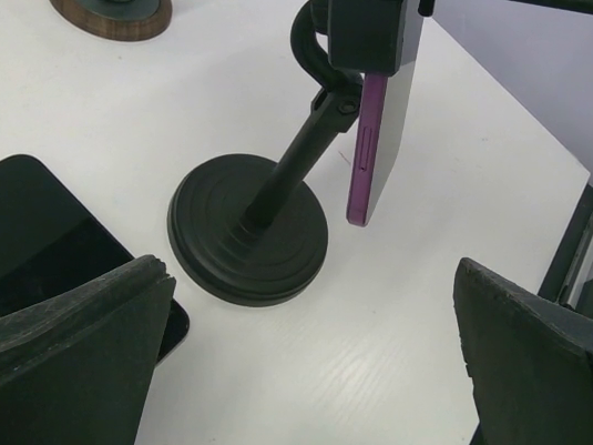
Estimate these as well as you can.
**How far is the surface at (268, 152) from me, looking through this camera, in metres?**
Approximately 0.383 metres.

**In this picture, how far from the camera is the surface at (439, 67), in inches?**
21.6 inches, roughly.

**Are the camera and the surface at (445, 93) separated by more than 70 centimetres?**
No

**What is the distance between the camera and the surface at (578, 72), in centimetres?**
Its depth is about 56.4 centimetres.

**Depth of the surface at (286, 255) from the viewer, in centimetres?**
It's about 32.9 centimetres away.

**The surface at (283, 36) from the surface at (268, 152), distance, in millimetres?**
I'd say 146 millimetres.

